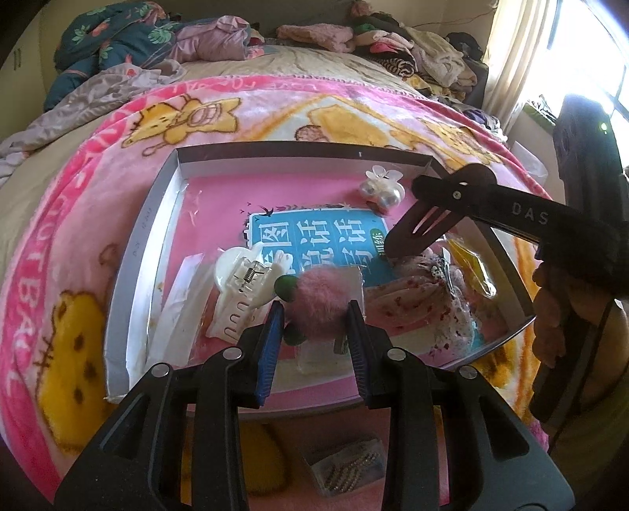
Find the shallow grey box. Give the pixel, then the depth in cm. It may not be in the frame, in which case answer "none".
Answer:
(157, 212), 16.8 cm
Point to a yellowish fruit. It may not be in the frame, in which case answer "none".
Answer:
none
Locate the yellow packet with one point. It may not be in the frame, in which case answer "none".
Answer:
(471, 267)
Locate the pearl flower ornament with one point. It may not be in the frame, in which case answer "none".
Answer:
(381, 186)
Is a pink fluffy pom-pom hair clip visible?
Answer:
Yes.
